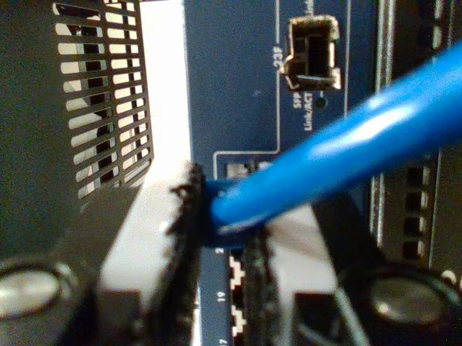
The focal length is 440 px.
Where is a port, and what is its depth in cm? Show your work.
Location: (308, 68)
Edges: (309, 16), (311, 90)
Size in pixels = √((311 - 309)² + (90 - 16)²) = 74 px
Physical size ≈ 1.6 cm
Distance = focal length × physical size / size in pixels = 440 × 1.6 / 74 = 9.5 cm
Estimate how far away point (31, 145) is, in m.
0.291
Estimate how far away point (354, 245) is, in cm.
7.2
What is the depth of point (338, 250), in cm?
7.1
